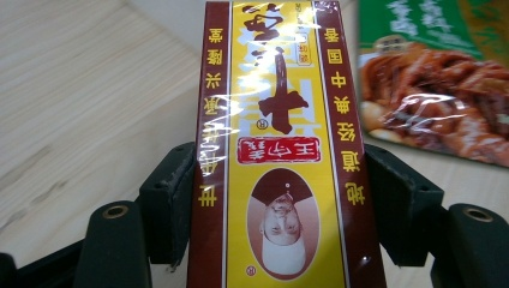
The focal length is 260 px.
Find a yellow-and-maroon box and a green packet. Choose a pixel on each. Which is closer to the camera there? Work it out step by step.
Yellow-and-maroon box: at (283, 232), depth: about 7.1 cm
Green packet: at (433, 55), depth: about 20.9 cm
Comparison: 7.1 < 20.9
Closer to the camera: yellow-and-maroon box
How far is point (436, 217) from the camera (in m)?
0.06
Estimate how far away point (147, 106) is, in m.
0.18
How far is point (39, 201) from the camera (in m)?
0.14
